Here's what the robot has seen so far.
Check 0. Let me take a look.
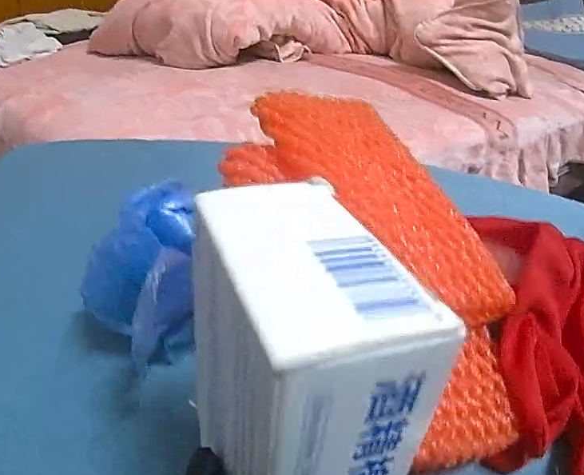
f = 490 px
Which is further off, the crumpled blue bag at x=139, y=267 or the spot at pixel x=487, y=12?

the spot at pixel x=487, y=12

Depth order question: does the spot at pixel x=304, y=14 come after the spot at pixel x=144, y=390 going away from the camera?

yes

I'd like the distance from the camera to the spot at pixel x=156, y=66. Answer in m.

0.949 m

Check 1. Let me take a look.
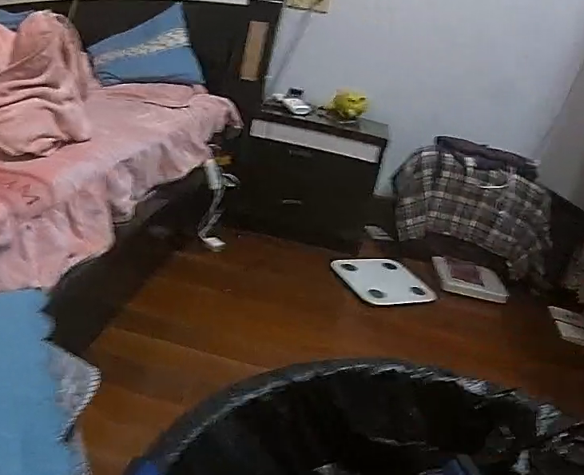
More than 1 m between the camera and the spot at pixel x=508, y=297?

yes

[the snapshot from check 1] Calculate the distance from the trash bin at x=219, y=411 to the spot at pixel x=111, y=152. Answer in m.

0.975 m

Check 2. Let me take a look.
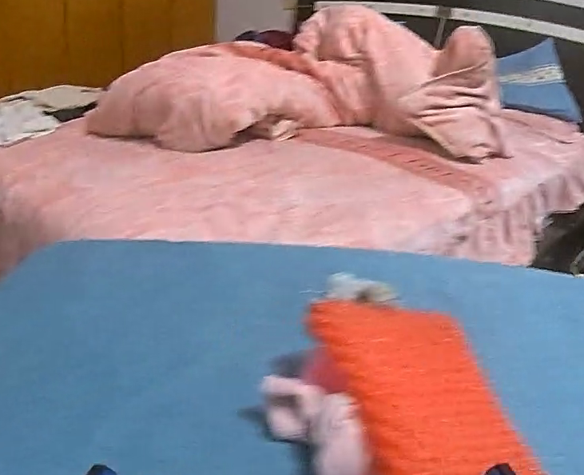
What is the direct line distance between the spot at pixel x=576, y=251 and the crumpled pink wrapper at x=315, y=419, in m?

1.653 m

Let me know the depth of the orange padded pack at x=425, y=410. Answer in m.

0.209 m

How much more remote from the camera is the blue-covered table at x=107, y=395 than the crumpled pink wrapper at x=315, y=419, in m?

0.048 m

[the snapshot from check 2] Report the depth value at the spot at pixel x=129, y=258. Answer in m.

0.447 m

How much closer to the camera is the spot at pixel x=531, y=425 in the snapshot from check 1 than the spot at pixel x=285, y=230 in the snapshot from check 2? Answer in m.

0.327 m

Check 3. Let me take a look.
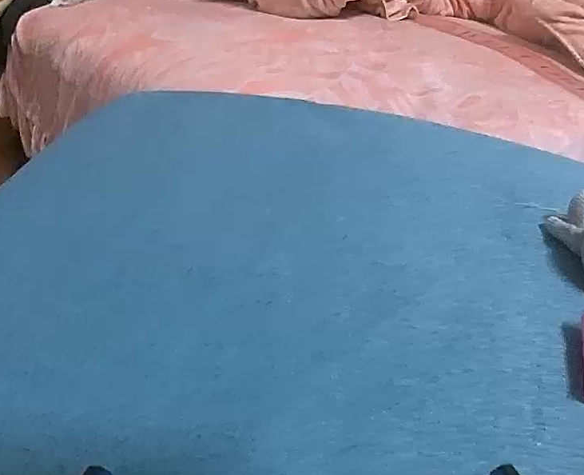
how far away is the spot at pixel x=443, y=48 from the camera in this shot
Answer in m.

0.738 m

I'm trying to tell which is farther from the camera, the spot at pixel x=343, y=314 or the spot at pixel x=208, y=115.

the spot at pixel x=208, y=115

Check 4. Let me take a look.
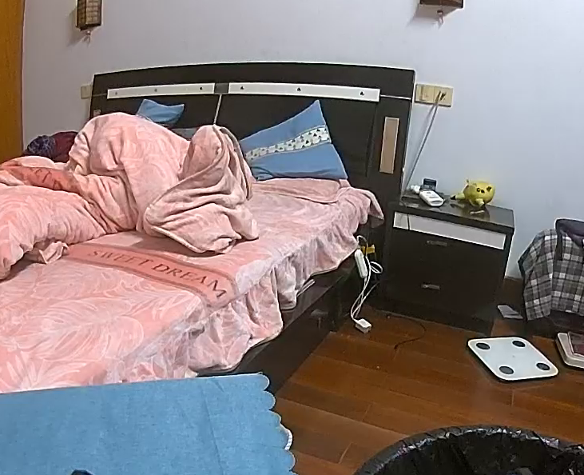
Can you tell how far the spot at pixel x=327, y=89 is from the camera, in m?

2.299 m

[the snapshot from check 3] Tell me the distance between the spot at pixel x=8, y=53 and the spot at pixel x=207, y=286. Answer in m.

1.357 m

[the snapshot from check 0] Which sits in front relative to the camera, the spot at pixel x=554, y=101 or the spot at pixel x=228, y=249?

the spot at pixel x=228, y=249

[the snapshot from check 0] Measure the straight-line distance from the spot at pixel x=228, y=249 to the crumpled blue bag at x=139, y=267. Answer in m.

0.087 m

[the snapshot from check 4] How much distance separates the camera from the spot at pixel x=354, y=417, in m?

1.351 m

